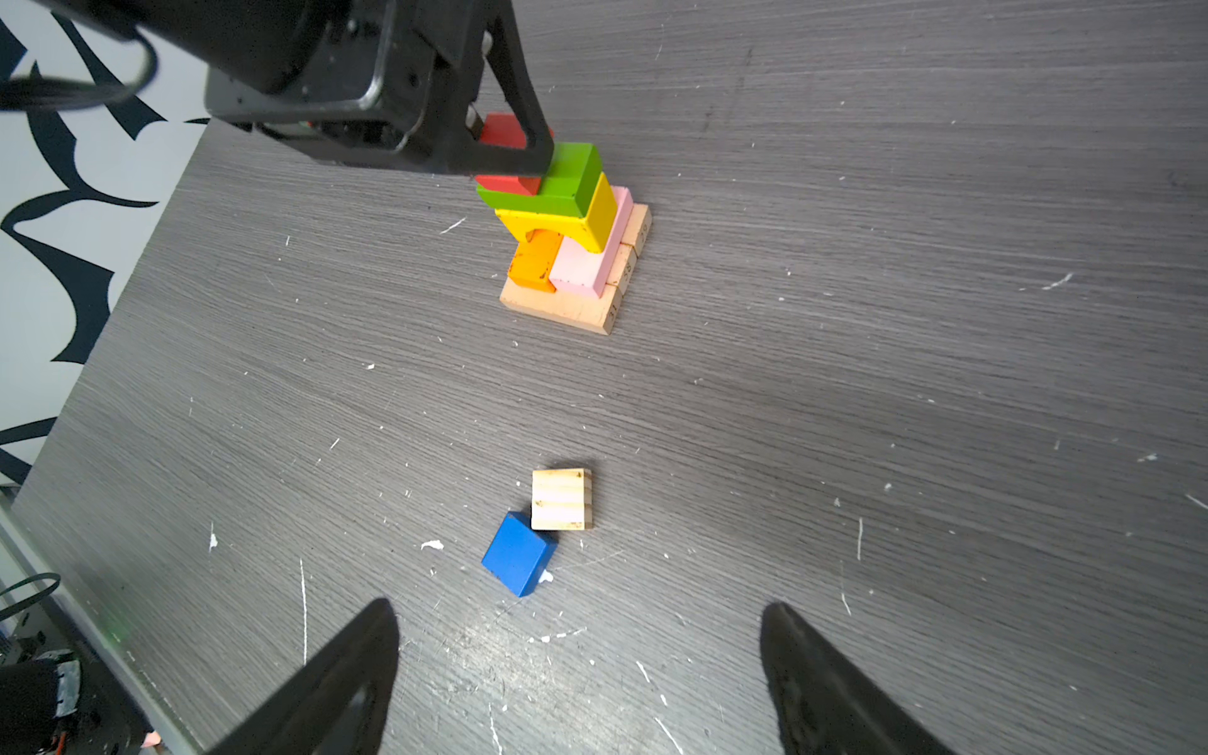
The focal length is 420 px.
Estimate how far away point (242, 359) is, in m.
0.372
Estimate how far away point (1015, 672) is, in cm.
15.8
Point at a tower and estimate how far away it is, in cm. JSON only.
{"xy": [568, 262], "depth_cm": 24.2}
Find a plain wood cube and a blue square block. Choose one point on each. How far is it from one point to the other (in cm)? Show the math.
Plain wood cube: pixel (562, 501), depth ≈ 22.2 cm
Blue square block: pixel (520, 552), depth ≈ 22.2 cm
Gap across the image ≈ 3.4 cm
Depth gap = 22.2 - 22.2 = 0.0 cm
Distance = √(gap across the image² + depth gap²) = √(3.4² + 0.0²) = 3.4 cm
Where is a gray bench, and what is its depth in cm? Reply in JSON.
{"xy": [916, 392], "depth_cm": 19.2}
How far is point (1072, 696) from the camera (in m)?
0.152
